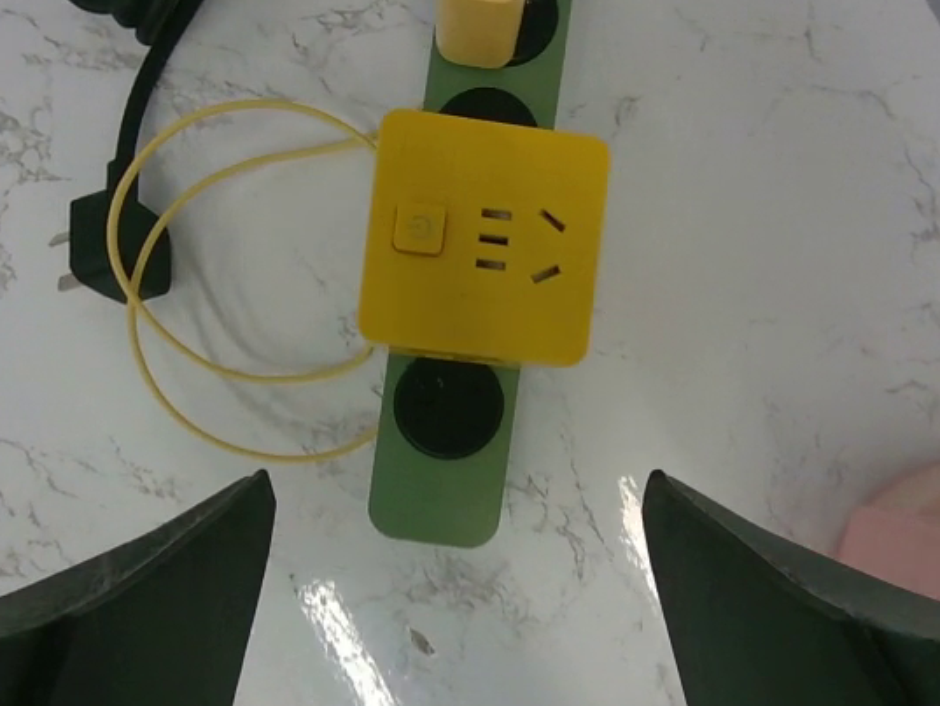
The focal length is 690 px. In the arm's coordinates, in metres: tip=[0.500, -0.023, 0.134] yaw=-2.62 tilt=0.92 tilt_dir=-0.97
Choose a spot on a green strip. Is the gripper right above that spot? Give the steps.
Green strip: at (429, 512)
Spot straight below the gripper: (484, 471)
Error right in the image: about -0.018 m
Error up in the image: about -0.014 m
Image right, in the arm's axes = (cos(yaw), sin(yaw)) = (cos(-2.62), sin(-2.62)) = (-0.867, -0.498)
Image up, in the arm's axes = (-sin(yaw), cos(yaw)) = (0.498, -0.867)
Move = error right * image right + error up * image up = -0.018 * (-0.867, -0.498) + (-0.014) * (0.498, -0.867) = (0.009, 0.021) m
Target = tip + move = (0.500, -0.023) + (0.009, 0.021) = (0.509, -0.002) m
Distance to move = sqrt(0.009^2 + 0.021^2) = 0.023 m
Lined up (within 0.02 m)? 0.023 >= 0.02, so no
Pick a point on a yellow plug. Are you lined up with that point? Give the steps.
Yellow plug: at (485, 239)
Spot straight below the gripper: (484, 471)
Error right in the image: about 0.006 m
Error up in the image: about 0.061 m
Image right, in the arm's axes = (cos(yaw), sin(yaw)) = (cos(-2.62), sin(-2.62)) = (-0.867, -0.498)
Image up, in the arm's axes = (-sin(yaw), cos(yaw)) = (0.498, -0.867)
Move = error right * image right + error up * image up = 0.006 * (-0.867, -0.498) + 0.061 * (0.498, -0.867) = (0.025, -0.056) m
Target = tip + move = (0.500, -0.023) + (0.025, -0.056) = (0.525, -0.079) m
Distance to move = sqrt(0.025^2 + (-0.056)^2) = 0.061 m
Lined up (within 0.02 m)? 0.061 >= 0.02, so no
